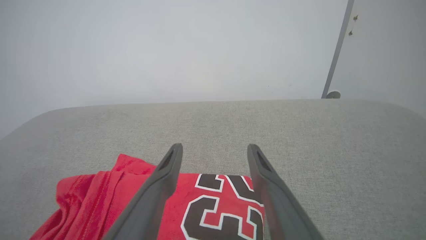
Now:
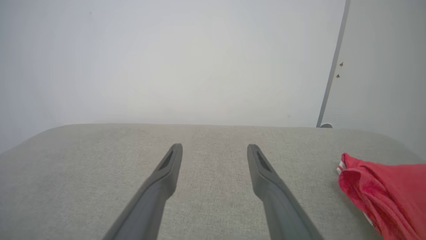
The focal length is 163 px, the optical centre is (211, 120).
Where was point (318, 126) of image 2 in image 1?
[324, 95]
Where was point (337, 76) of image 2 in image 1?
[350, 33]
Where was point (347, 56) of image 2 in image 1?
[364, 8]
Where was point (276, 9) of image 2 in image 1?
out of view
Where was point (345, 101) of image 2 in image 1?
[357, 64]
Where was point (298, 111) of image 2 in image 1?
[300, 79]
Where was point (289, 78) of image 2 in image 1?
[290, 40]
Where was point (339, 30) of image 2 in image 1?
out of view
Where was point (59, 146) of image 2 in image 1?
[41, 136]
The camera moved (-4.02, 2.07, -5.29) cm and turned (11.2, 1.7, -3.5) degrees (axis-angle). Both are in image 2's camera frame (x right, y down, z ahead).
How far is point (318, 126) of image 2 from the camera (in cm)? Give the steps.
Match in image 1: (324, 95)
Lens distortion: small
Without the rotation = (324, 95) rotated by (-11.2, -1.7, 3.5) degrees = (317, 134)
Shift in y = 134 − 126 = 8 px, too small to triangulate
Depth by eye ≈ 57.9 cm
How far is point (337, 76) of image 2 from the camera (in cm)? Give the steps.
Match in image 1: (350, 33)
Lens distortion: too large to triangulate
Depth by eye ≈ 49.6 cm
